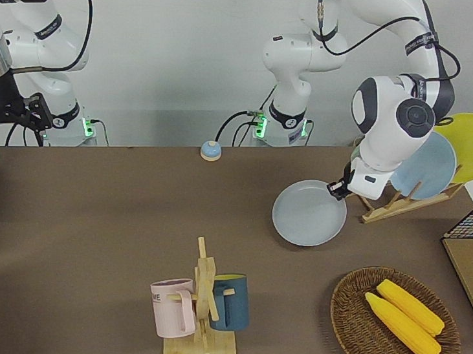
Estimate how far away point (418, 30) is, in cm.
78.0
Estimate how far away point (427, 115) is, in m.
0.698
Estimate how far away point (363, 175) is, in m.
0.819
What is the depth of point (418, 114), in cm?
69.8
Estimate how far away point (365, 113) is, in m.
0.766
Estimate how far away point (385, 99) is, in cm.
74.1
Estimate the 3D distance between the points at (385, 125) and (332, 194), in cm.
24.2
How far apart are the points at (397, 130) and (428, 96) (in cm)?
12.6
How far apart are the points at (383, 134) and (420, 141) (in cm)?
6.2
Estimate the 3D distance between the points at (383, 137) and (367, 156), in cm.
6.7
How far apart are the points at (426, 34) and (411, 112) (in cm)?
20.3
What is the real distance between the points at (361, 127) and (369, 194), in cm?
13.7
